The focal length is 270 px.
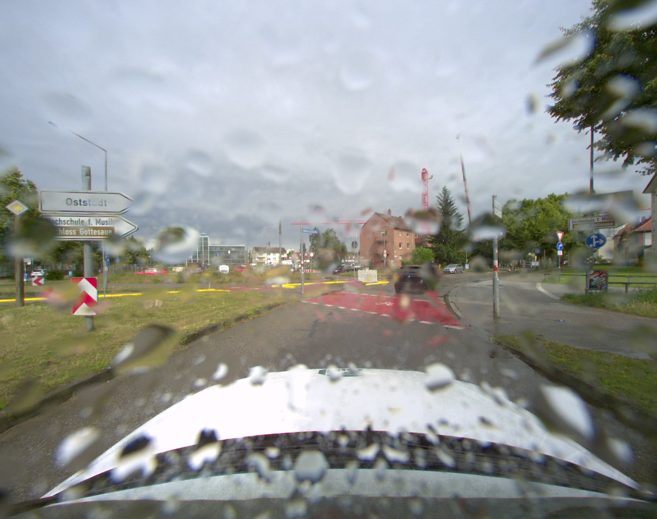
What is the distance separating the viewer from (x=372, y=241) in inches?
2430

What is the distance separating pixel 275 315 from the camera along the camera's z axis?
8357 mm

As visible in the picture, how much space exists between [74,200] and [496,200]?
33.3 ft

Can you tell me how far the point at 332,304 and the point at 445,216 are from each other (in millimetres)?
57356

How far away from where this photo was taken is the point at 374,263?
61267mm

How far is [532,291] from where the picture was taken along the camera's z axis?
1394 centimetres

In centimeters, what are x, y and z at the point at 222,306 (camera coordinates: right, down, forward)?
(-356, 157, 918)

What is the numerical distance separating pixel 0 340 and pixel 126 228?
2.91 metres

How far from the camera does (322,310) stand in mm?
9316

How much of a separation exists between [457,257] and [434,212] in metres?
10.9

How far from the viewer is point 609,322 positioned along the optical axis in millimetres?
6420

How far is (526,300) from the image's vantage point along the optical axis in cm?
1066

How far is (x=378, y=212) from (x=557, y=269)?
51943mm

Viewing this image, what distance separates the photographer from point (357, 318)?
787cm

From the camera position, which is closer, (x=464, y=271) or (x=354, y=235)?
(x=354, y=235)

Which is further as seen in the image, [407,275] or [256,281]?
[256,281]

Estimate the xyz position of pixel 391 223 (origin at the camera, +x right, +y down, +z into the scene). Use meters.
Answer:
(13.68, -7.59, 58.28)

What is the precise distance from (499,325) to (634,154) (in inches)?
185

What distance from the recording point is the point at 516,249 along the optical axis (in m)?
60.2

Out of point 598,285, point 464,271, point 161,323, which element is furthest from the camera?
point 464,271

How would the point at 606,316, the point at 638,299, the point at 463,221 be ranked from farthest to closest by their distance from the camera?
the point at 463,221
the point at 638,299
the point at 606,316

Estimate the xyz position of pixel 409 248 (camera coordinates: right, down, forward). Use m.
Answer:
(18.85, -2.50, 62.26)

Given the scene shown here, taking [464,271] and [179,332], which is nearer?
[179,332]
